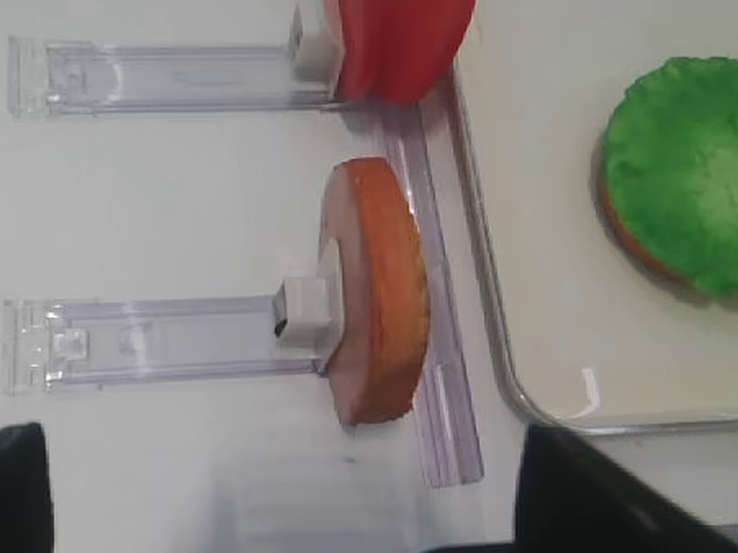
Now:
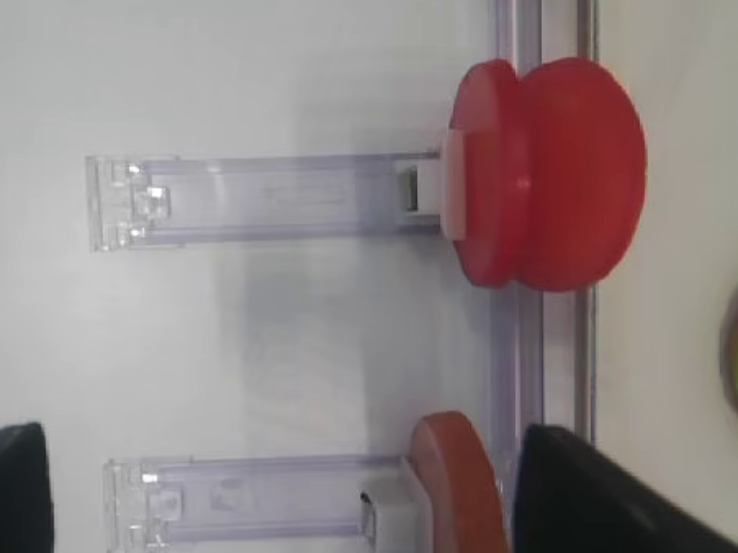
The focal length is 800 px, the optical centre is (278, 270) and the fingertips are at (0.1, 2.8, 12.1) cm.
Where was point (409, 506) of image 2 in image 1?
[319, 276]
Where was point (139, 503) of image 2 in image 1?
[41, 343]
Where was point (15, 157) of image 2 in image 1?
out of view
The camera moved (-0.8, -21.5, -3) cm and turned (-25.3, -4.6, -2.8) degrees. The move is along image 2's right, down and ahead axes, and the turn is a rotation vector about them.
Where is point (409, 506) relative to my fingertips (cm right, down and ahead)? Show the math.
Match in image 1: (319, 276)
Lens distortion: small
Corrected for the turn = (319, 276) rotated by (25.3, 4.6, 2.8) degrees = (401, -98)
Disparity in y = -98 − 506 = -604 px
Pixels from centre = -98 − 270 = -368 px
Depth = (focal length × move down − pixels from centre × move ahead) ÷ disparity = (800 × (-21.5) − (-368) × (-3)) ÷ (-604) = (-17200 − 1104) ÷ (-604) = -18304 ÷ (-604) = 30.3 cm
Right of the camera = (x − centre x) × depth ÷ focal length = (409 − 278) × 30.3 ÷ 800 = 5.0 cm
Down from the camera = (y − centre y) × depth ÷ focal length = (506 − 270) × 30.3 ÷ 800 = 8.9 cm
Offset = (right, down, depth) − fingertips = (5.0, 8.9, 30.3) − (0.1, 2.8, 12.1) = (4.9, 6.1, 18.2) cm
Between the fingers? no
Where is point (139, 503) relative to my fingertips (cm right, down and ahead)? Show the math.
Match in image 1: (41, 343)
Lens distortion: small
Corrected for the turn = (41, 343) rotated by (25.3, 4.6, 2.8) degrees = (103, -31)
Disparity in y = -31 − 503 = -534 px
Pixels from centre = -31 − 270 = -301 px
Depth = (focal length × move down − pixels from centre × move ahead) ÷ disparity = (800 × (-21.5) − (-301) × (-3)) ÷ (-534) = (-17200 − 903) ÷ (-534) = -18103 ÷ (-534) = 33.9 cm
Right of the camera = (x − centre x) × depth ÷ focal length = (139 − 278) × 33.9 ÷ 800 = -5.9 cm
Down from the camera = (y − centre y) × depth ÷ focal length = (503 − 270) × 33.9 ÷ 800 = 9.9 cm
Offset = (right, down, depth) − fingertips = (-5.9, 9.9, 33.9) − (0.1, 2.8, 12.1) = (-6.0, 7.1, 21.8) cm
Between the fingers? no
